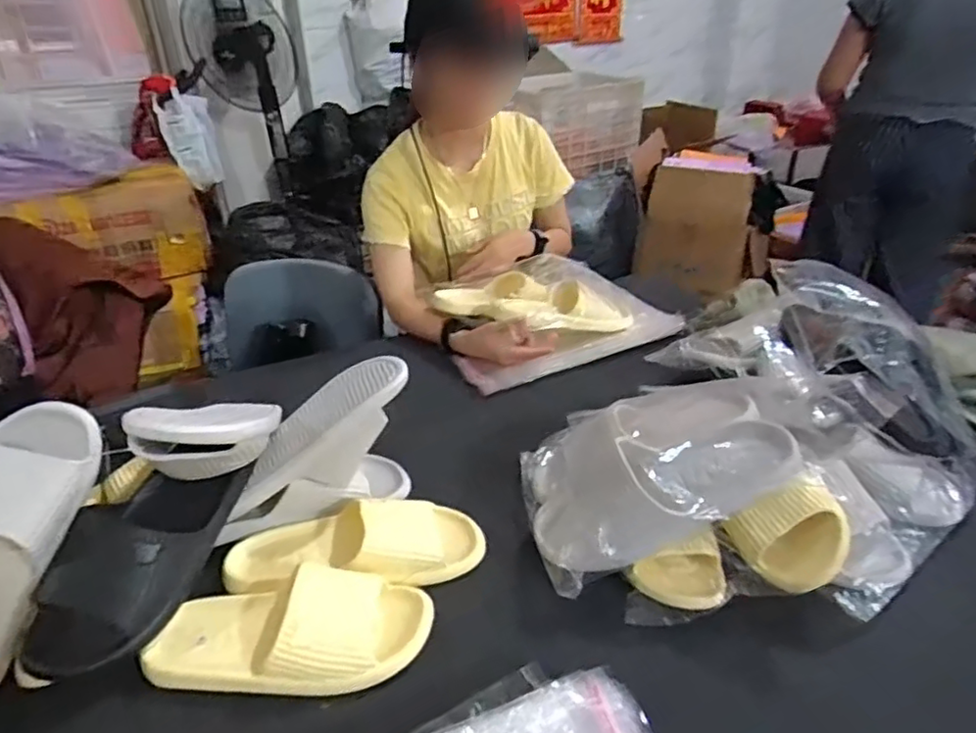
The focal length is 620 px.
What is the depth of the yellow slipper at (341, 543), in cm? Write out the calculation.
Edges: (227, 553), (486, 543)
True span across the view ≈ 27.3 cm
Span in pixels = sqrt((486 - 227)^2 + (553 - 543)^2) = 259 px
Distance = focal length * true span / span in pixels = 620 * 27.3 / 259 = 65.4 cm
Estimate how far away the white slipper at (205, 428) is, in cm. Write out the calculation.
Edges: (122, 428), (280, 421)
True span across the view ≈ 16.8 cm
Span in pixels = sqrt((280 - 122)^2 + (428 - 421)^2) = 158 px
Distance = focal length * true span / span in pixels = 620 * 16.8 / 158 = 65.9 cm
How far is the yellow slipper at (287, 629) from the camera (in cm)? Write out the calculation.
Edges: (169, 621), (429, 636)
True span across the view ≈ 23.9 cm
Span in pixels = sqrt((429 - 169)^2 + (636 - 621)^2) = 260 px
Distance = focal length * true span / span in pixels = 620 * 23.9 / 260 = 57.0 cm
